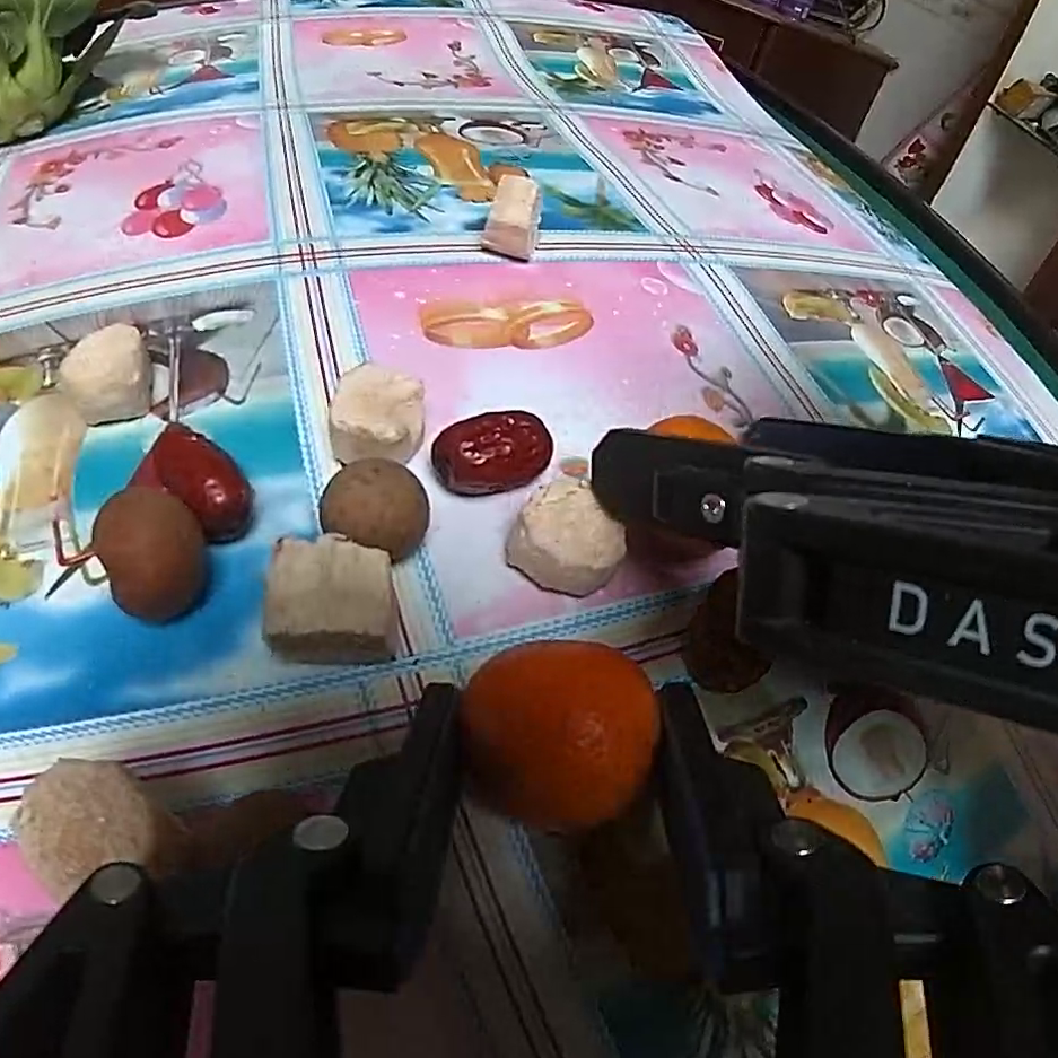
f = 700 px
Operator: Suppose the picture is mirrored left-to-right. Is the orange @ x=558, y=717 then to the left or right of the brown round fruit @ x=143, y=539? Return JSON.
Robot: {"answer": "left"}
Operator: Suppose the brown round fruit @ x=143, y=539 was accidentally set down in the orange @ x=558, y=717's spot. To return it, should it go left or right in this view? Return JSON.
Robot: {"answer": "left"}
